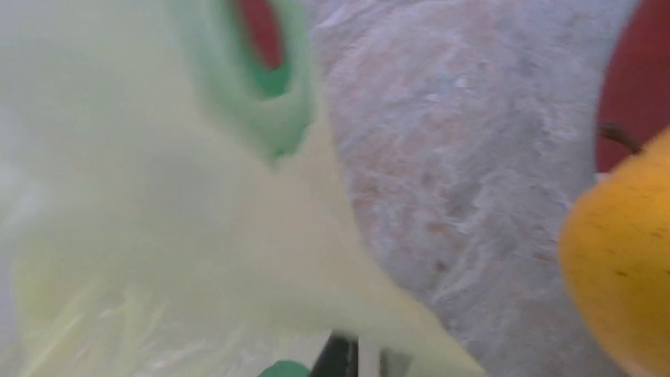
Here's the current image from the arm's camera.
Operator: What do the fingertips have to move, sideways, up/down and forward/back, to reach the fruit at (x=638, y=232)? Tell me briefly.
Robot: Should be 53 mm right, 26 mm up and 3 mm forward.
